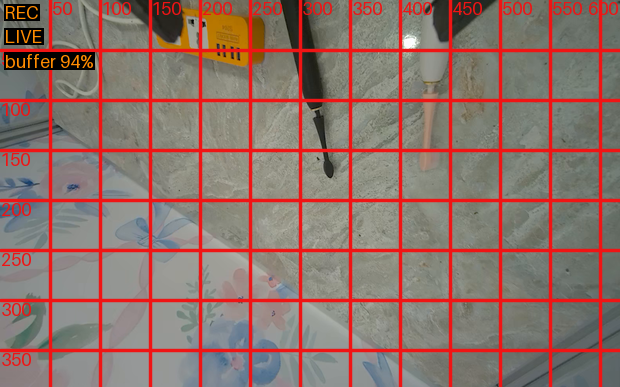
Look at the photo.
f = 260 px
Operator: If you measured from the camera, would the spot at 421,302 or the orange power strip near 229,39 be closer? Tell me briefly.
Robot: The orange power strip near 229,39 is closer.
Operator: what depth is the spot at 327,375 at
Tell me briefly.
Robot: Close to 451 millimetres.
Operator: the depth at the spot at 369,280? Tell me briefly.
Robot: 407 millimetres from the camera.
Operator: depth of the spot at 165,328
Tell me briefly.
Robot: 453 millimetres or so.
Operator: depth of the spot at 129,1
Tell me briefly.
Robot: 69 millimetres or so.
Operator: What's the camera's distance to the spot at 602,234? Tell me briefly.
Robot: I'd say 243 millimetres.
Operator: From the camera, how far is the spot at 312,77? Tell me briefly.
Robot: Roughly 284 millimetres from the viewpoint.
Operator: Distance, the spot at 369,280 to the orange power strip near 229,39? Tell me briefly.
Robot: They're about 362 millimetres apart.
